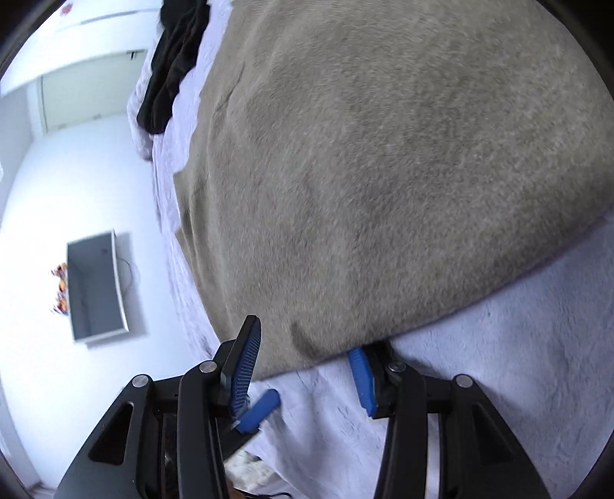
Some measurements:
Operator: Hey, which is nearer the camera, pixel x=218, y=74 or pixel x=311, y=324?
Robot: Pixel x=311, y=324
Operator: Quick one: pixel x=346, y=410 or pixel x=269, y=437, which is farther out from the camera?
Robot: Pixel x=269, y=437
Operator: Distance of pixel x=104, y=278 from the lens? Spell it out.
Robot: One hundred ten centimetres
